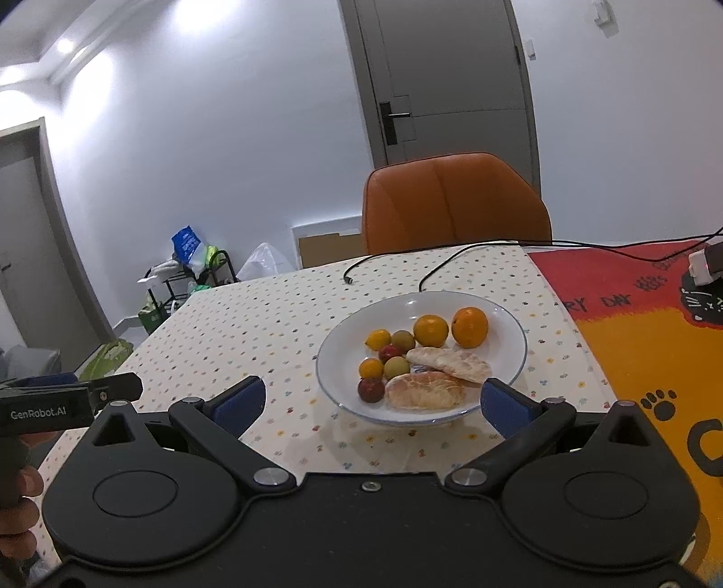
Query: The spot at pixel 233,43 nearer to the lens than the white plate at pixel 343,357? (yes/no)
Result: no
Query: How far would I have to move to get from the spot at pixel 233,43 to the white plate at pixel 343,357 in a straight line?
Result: Roughly 1946 millimeters.
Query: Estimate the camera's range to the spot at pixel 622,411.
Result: 70 millimeters from the camera.
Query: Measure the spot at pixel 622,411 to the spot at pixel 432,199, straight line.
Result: Somewhere around 737 millimeters.
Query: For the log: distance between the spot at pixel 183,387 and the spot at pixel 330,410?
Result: Roughly 224 millimeters.
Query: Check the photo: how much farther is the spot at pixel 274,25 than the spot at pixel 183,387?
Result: by 924 millimeters
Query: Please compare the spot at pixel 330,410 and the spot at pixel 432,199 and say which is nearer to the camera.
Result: The spot at pixel 330,410 is closest.
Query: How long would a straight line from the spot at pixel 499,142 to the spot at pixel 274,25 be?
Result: It comes to 1370 millimeters.
